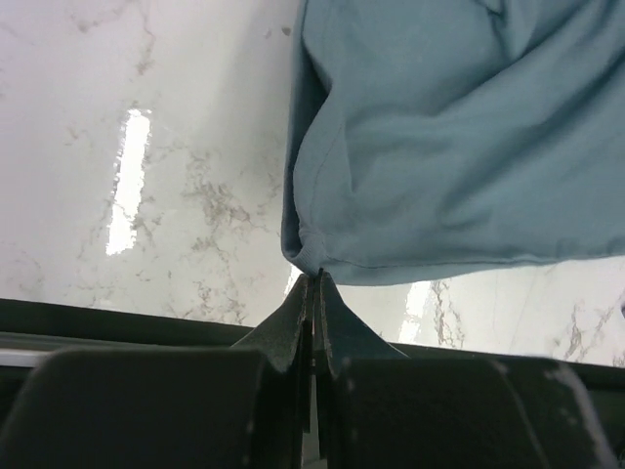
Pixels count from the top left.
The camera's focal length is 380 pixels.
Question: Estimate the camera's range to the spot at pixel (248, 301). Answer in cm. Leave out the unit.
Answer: 25

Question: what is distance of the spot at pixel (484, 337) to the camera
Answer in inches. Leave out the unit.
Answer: 12

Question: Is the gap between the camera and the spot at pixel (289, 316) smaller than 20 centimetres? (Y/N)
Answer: Y

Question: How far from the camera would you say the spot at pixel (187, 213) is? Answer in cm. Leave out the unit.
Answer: 23

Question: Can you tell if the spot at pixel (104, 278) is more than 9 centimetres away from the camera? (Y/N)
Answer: Y

